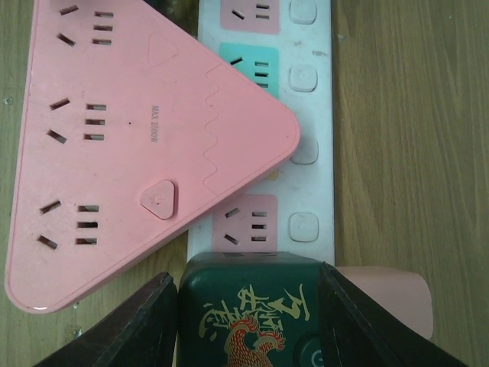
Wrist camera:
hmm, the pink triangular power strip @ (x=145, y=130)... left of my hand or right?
Left
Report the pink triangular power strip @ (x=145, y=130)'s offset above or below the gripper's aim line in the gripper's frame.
3.7 centimeters up
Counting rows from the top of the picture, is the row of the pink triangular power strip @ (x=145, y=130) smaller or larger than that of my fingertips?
Smaller
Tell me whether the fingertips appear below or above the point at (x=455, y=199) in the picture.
Below
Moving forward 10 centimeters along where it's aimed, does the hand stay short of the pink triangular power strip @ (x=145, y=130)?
No
